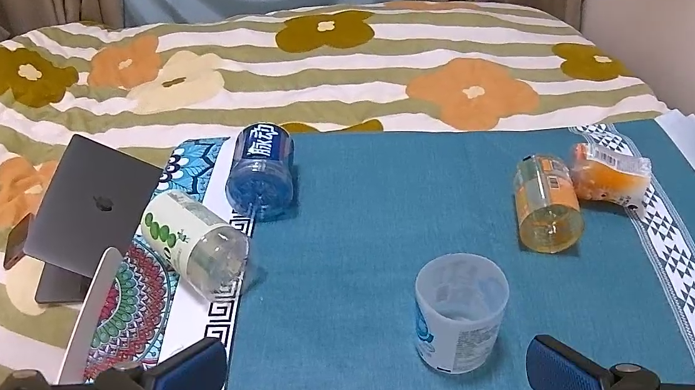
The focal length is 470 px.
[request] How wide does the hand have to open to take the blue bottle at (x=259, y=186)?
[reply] About 5.9 cm
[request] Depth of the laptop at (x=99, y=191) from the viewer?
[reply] About 68.2 cm
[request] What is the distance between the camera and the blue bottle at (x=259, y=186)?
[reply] About 43.2 cm
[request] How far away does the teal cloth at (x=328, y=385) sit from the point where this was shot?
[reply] About 33.7 cm
